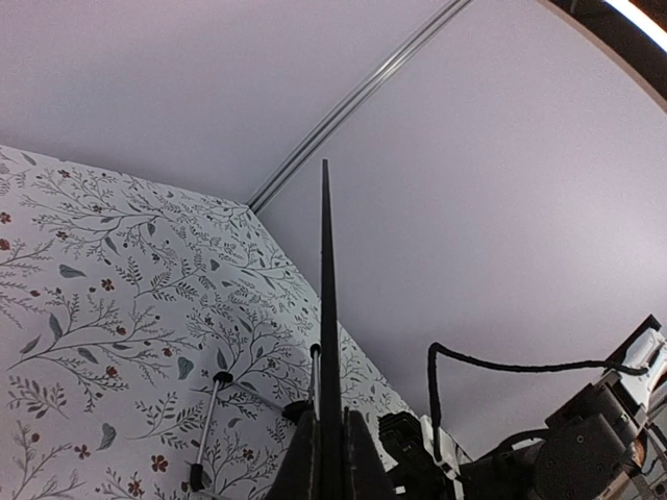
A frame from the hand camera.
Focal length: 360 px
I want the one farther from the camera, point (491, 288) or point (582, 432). point (491, 288)
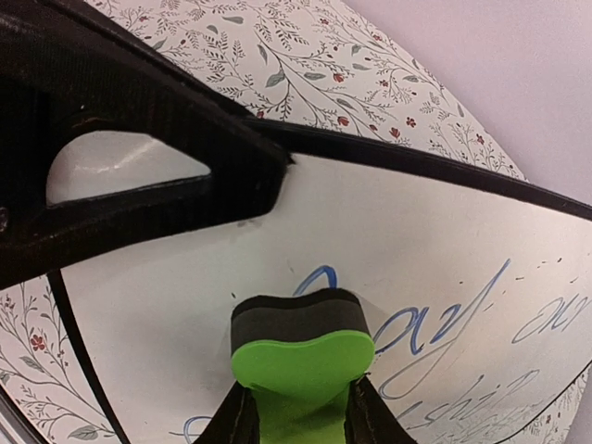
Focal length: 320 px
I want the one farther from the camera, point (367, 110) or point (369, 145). point (367, 110)
